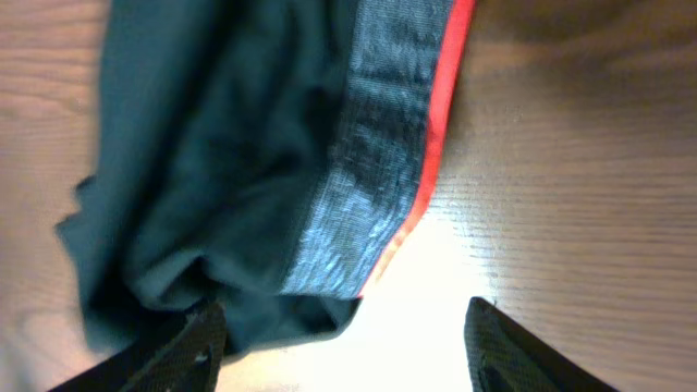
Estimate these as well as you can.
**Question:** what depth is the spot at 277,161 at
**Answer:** around 19.7 cm

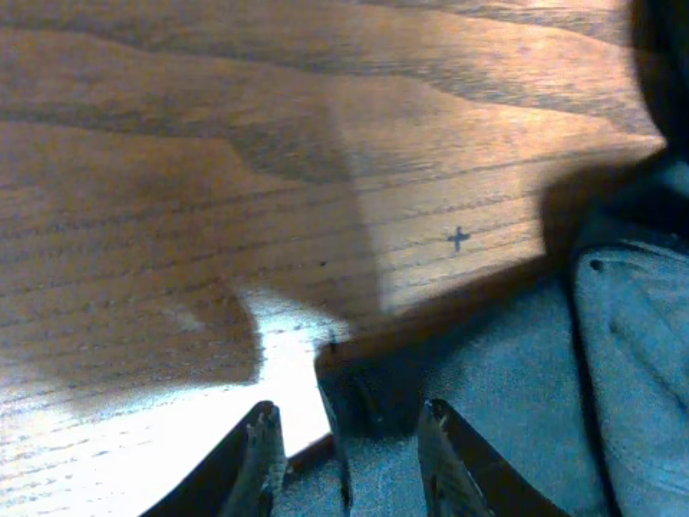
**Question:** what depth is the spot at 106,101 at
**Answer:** around 8.4 cm

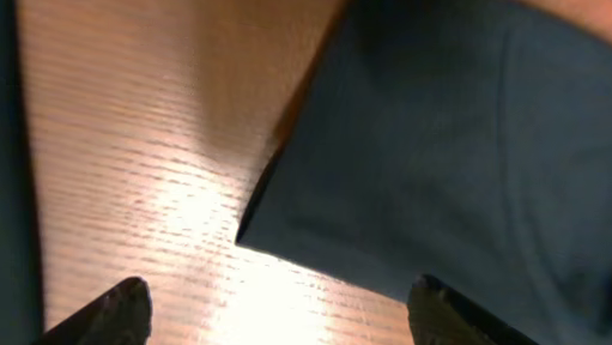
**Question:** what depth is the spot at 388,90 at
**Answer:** around 15.6 cm

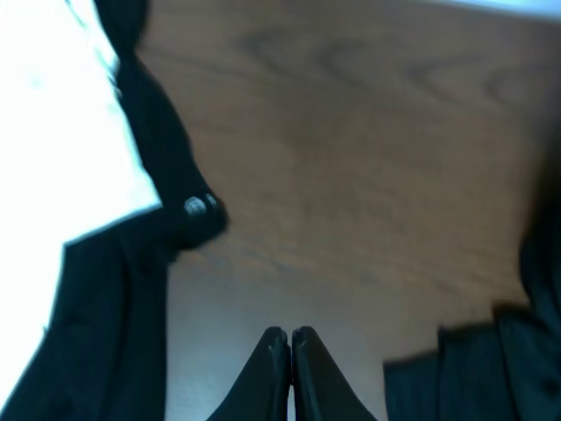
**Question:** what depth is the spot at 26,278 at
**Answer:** around 37.7 cm

